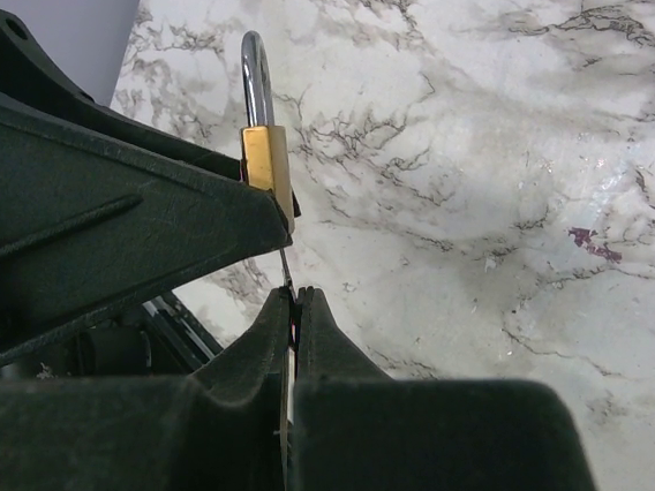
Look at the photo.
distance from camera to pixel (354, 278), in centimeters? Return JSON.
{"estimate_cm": 30.4}
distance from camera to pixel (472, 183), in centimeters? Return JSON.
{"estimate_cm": 25.7}
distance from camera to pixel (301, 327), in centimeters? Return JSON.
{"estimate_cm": 10.7}
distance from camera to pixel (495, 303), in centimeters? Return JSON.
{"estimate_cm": 24.6}
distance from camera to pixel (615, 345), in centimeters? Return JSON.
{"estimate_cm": 21.1}
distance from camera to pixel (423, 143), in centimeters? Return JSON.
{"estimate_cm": 27.6}
